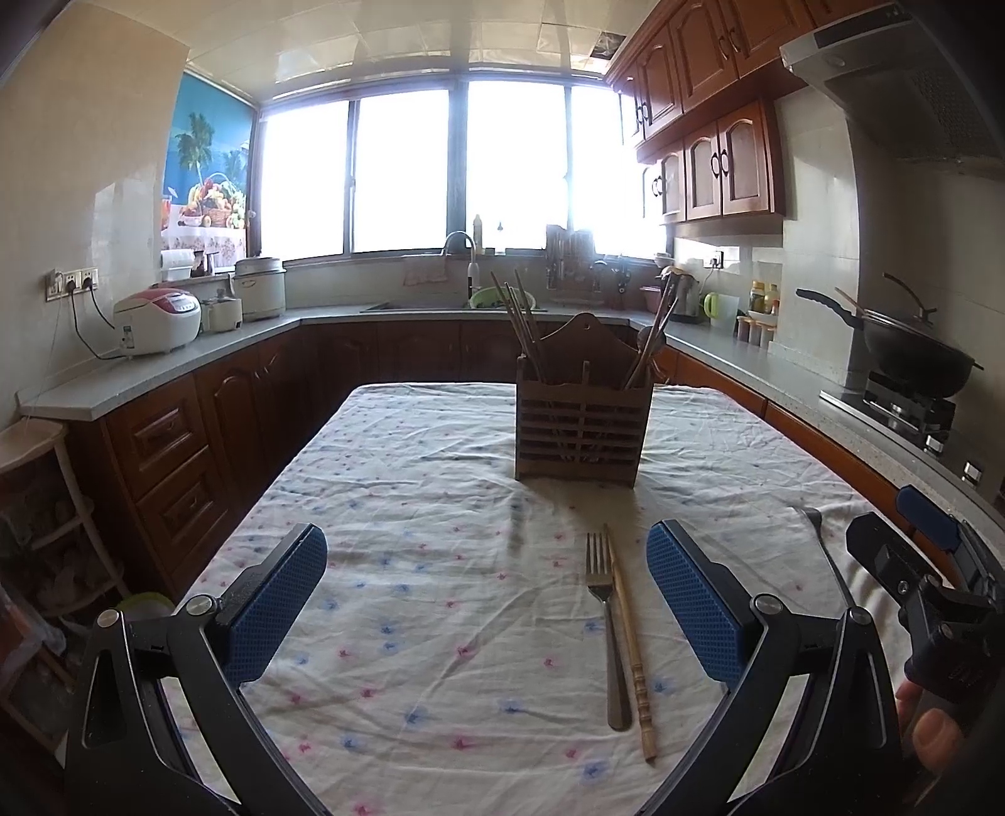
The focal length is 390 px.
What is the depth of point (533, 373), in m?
0.432
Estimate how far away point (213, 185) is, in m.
1.507
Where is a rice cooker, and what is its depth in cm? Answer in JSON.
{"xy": [157, 321], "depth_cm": 87.2}
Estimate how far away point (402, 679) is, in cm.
19.8
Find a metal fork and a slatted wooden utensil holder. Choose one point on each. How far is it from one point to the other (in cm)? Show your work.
Metal fork: pixel (605, 619), depth ~ 24.6 cm
Slatted wooden utensil holder: pixel (581, 430), depth ~ 41.0 cm
Offset across the image ~ 13.3 cm
Depth offset = 41.0 - 24.6 = 16.4 cm
Straight-line distance = sqrt(offset across the image**2 + depth offset**2) = sqrt(13.3**2 + 16.4**2) = 21.1 cm
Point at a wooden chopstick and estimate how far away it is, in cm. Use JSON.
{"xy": [634, 649], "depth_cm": 21.5}
